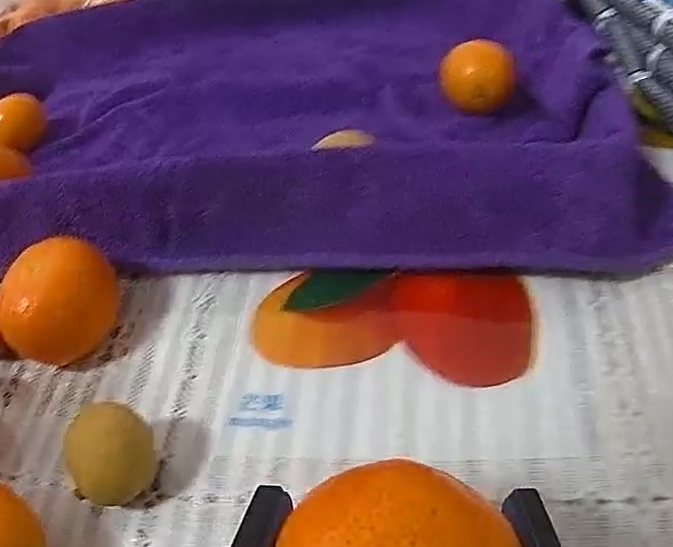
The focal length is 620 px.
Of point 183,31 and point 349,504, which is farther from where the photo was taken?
point 183,31

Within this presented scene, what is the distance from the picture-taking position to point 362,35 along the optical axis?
0.329 m

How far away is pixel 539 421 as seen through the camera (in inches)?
5.87

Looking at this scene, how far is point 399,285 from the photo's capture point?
0.623 feet

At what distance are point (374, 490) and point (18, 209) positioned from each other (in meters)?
0.169

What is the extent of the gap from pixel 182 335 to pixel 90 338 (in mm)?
29

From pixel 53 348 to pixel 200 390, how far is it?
4.8cm

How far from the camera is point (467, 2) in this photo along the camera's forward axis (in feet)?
1.049

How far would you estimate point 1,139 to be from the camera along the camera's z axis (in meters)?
0.263

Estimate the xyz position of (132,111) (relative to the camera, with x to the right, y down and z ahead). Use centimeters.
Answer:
(-10.0, -8.1, 28.5)

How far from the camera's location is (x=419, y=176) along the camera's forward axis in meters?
0.178

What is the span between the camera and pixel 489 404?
155 millimetres

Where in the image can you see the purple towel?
[235, 138]

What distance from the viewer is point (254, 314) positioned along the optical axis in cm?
18.8

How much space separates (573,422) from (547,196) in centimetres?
6.6

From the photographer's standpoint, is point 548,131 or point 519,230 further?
point 548,131

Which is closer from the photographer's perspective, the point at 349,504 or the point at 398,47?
the point at 349,504

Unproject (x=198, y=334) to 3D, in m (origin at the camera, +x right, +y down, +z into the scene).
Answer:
(-0.042, 0.018, 0.185)
